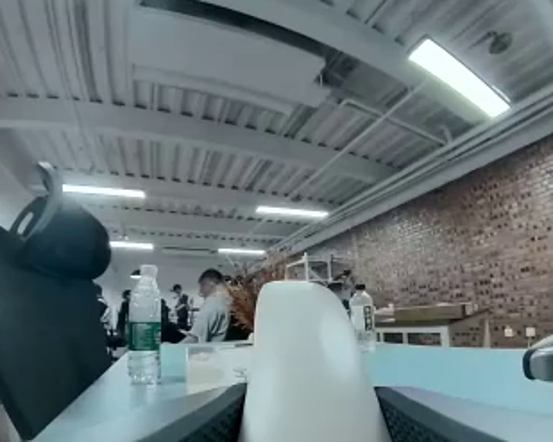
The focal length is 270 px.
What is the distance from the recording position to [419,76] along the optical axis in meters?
2.240

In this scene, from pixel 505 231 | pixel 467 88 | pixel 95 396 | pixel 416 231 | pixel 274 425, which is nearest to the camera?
pixel 274 425

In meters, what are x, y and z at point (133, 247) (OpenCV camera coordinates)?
(-2.966, 0.500, 5.369)

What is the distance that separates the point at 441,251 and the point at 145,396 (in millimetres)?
4393

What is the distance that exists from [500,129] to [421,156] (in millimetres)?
1531

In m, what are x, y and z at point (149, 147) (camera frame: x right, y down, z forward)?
(-1.800, -1.050, 3.725)

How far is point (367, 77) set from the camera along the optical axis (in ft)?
8.555

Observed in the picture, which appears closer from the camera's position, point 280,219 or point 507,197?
point 507,197

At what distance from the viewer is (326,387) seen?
0.088 m

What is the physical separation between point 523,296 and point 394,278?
226.9 centimetres

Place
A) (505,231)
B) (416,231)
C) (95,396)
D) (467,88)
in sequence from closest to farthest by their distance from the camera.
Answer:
(95,396) → (467,88) → (505,231) → (416,231)

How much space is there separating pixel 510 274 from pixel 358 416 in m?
4.025

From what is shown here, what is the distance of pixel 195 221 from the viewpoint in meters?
5.843

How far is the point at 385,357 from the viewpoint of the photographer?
0.584 m

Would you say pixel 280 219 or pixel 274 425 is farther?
pixel 280 219

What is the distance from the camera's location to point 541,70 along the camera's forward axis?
1967mm

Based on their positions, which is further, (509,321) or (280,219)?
(280,219)

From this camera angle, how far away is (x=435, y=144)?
362.6 centimetres

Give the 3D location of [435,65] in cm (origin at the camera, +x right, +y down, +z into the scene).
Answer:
(117.8, -125.3, 175.0)

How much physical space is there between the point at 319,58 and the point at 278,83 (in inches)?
17.10

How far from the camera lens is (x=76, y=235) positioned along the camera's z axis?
51.8 centimetres

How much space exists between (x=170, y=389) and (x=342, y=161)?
13.586 ft

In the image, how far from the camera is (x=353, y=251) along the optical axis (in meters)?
5.601
